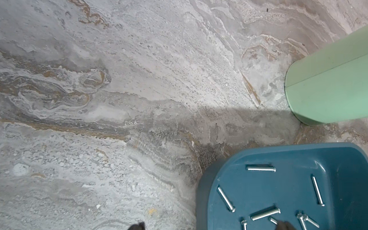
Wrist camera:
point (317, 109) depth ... 24 centimeters
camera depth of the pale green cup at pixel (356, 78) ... 18 centimeters
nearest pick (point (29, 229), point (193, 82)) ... point (29, 229)
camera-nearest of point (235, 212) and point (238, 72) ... point (235, 212)
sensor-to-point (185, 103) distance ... 23 centimeters
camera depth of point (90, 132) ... 20 centimeters
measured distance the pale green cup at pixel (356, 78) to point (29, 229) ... 34 centimeters
